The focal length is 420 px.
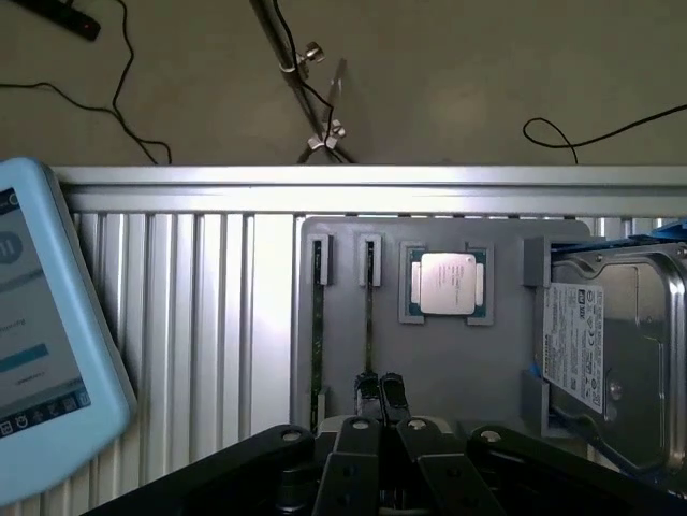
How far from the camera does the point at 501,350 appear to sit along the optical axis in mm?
298

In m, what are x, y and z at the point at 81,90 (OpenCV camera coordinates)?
(-0.768, -0.504, 1.226)

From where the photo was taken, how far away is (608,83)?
1.145m

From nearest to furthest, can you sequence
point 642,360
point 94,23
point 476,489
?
point 476,489
point 642,360
point 94,23

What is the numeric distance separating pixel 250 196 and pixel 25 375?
204mm

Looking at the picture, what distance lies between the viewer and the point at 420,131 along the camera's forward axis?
3.842 feet

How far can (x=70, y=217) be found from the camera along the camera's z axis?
1.007ft

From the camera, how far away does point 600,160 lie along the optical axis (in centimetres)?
113.7

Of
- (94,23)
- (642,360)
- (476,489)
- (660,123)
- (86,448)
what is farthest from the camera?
(94,23)

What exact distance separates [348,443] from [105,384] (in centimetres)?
25.6

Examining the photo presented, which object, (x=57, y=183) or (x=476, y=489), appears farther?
(x=57, y=183)

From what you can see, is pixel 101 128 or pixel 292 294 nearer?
pixel 292 294

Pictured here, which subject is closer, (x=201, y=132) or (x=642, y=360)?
(x=642, y=360)

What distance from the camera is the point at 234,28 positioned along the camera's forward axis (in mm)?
1205

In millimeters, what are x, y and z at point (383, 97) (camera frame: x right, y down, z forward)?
(115, -464, 1182)

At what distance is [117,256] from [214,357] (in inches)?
4.32

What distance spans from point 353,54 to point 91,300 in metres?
1.110

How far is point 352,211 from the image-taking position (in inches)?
12.46

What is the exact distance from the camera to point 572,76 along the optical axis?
45.39 inches

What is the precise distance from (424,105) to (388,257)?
3.252 ft

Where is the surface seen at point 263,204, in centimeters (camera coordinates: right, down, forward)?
(-6.0, -4.4, 32.2)

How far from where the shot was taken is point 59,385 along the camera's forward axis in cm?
29.2

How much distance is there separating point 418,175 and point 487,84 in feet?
3.338
